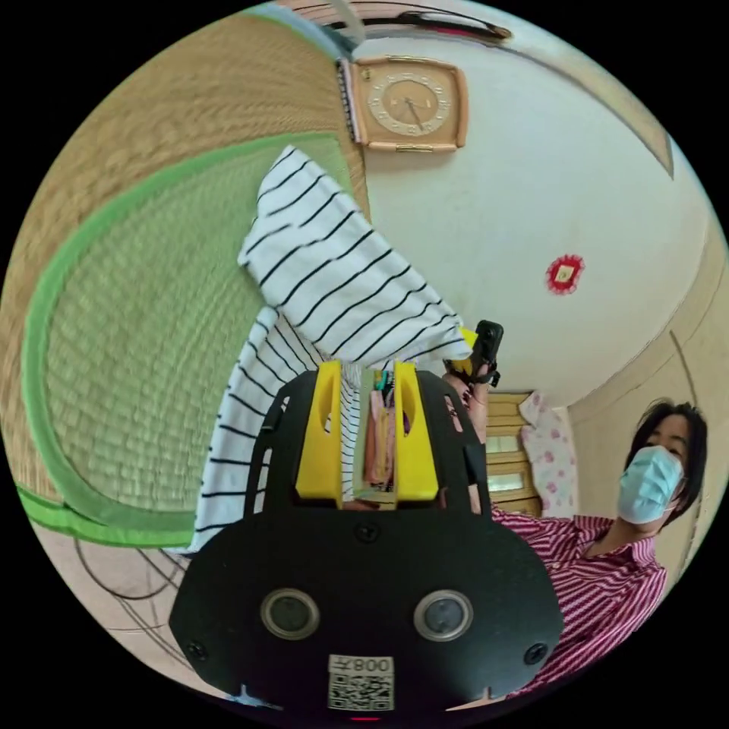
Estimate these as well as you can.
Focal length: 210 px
- Checking: how far is pixel (x=212, y=444) from my camera right now?
Options: 8.0 centimeters | 13.0 centimeters
- 13.0 centimeters
- How far is pixel (x=219, y=472) from where the picture was taken?
Options: 1.7 centimeters | 6.6 centimeters | 13.0 centimeters | 3.4 centimeters
- 13.0 centimeters
- Please give distance of pixel (x=495, y=454) from pixel (x=247, y=324).
Options: 204.4 centimeters | 112.2 centimeters
- 204.4 centimeters
- How far into the scene is pixel (x=263, y=325), counting from the camera?
Options: 39.4 centimeters | 9.0 centimeters | 18.8 centimeters
- 18.8 centimeters
- Is the camera more than 9 centimeters away from pixel (x=247, y=324)?
Options: Yes | No
- Yes
- I'm trying to tell which is farther from the camera, pixel (x=528, y=329) or pixel (x=495, y=454).
Options: pixel (x=528, y=329) | pixel (x=495, y=454)
- pixel (x=495, y=454)
- I need to know if pixel (x=183, y=433) is closer than 8 centimeters to the camera.
Options: No | Yes
- No
- How far do you reckon pixel (x=219, y=472) is from pixel (x=263, y=325)?
Options: 57.3 centimeters | 6.7 centimeters | 13.6 centimeters | 28.0 centimeters
- 13.6 centimeters
